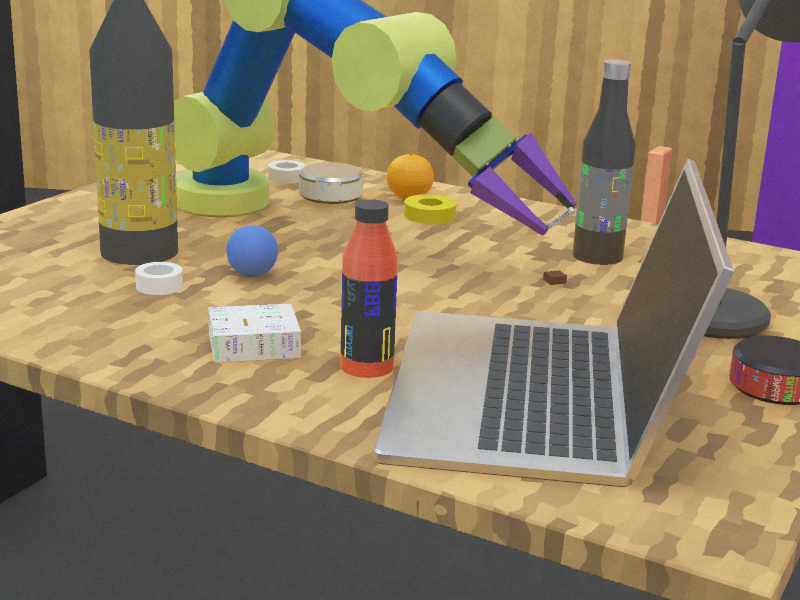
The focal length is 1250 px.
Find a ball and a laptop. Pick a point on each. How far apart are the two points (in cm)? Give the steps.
Ball: pixel (252, 250), depth ~ 133.9 cm
Laptop: pixel (562, 371), depth ~ 114.2 cm
Difference across the image ~ 33.0 cm
Depth difference = 133.9 - 114.2 = 19.7 cm
Total distance = sqrt(difference across the image**2 + depth difference**2) = sqrt(33.0**2 + 19.7**2) = 38.4 cm
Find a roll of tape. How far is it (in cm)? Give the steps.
Location: (159, 278)
Edges: (136, 278), (182, 278)
Apparent size = 182 - 136 = 46 px
Real size ~ 4.8 cm
Depth = focal length * real size / apparent size = 1250 * 4.8 / 46 = 130.4 cm
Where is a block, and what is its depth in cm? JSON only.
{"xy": [555, 277], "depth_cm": 138.3}
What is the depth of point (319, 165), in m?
1.674
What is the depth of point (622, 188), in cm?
142.3
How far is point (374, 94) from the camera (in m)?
1.329
